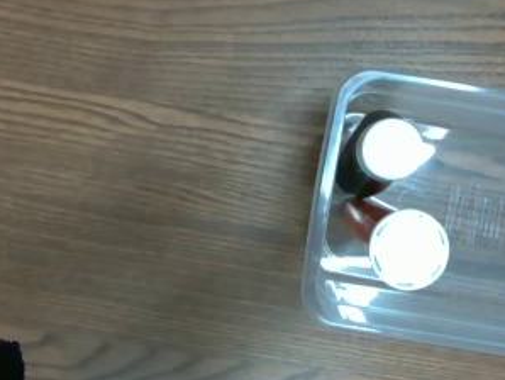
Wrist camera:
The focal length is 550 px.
Which half of a mirrored copy of this photo contains the white cap at (x=407, y=245), right or left?
Left
Suppose the image is cut in two down the middle and only the right piece is saved. Is the white cap at (x=407, y=245) in the saved piece?
Yes
